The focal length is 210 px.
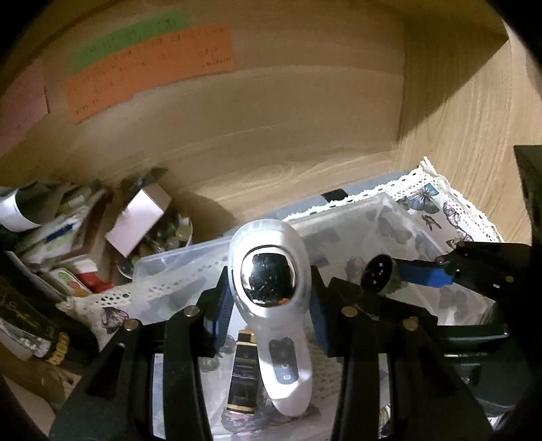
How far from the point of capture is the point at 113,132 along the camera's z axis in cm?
17.4

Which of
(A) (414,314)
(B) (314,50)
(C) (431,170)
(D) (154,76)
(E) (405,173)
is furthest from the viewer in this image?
(E) (405,173)

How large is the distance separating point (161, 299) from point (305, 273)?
0.571 feet

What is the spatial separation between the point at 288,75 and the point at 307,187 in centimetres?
18.2

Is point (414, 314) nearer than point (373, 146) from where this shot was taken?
Yes

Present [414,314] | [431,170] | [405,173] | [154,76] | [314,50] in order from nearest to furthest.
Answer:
[414,314] < [154,76] < [314,50] < [431,170] < [405,173]

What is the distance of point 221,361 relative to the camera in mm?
152

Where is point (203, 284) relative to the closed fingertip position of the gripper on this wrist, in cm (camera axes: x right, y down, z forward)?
(-7.5, 3.7, 8.5)

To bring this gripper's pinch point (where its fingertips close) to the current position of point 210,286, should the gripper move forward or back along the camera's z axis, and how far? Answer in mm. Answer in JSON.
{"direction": "forward", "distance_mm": 84}

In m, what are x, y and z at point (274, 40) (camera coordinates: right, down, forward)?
(0.004, -0.214, 0.182)

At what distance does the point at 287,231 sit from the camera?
0.101m

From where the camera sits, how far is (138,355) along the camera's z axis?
0.050m

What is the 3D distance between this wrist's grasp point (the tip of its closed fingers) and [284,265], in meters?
0.039

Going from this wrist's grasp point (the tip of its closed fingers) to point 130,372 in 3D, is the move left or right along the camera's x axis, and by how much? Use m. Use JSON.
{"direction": "left", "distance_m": 0.044}

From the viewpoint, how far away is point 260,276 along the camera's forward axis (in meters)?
0.094

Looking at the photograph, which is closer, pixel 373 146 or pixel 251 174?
pixel 251 174

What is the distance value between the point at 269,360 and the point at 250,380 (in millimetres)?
57

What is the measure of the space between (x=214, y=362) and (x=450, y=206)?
0.419m

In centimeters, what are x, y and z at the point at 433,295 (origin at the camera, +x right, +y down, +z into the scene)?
(18.7, 8.7, 17.3)

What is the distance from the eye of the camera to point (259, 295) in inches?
3.67

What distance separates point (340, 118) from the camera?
0.935 feet

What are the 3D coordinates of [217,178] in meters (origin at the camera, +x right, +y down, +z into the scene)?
(-0.071, -0.055, 0.271)

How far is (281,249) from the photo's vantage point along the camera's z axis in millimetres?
96

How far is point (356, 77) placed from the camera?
9.72 inches

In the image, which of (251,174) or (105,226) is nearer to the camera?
(105,226)

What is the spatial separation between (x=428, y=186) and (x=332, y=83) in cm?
25.0

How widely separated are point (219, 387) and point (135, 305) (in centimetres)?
9.9
